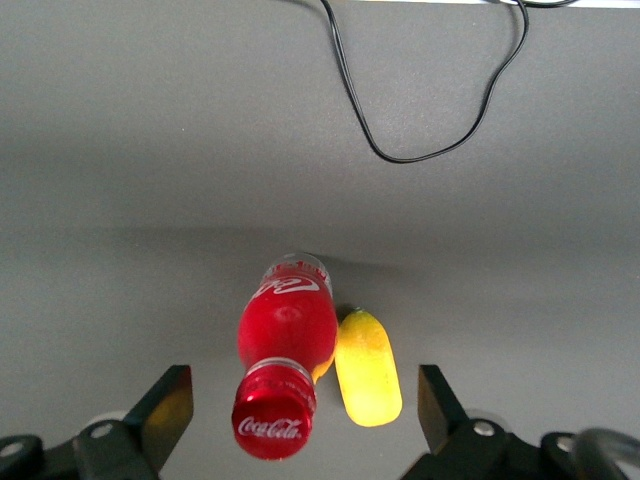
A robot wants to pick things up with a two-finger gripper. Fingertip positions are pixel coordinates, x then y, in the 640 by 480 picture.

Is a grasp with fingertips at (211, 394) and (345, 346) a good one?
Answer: Yes

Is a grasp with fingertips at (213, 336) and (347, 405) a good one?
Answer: Yes

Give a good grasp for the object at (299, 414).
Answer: [[216, 368], [341, 386]]

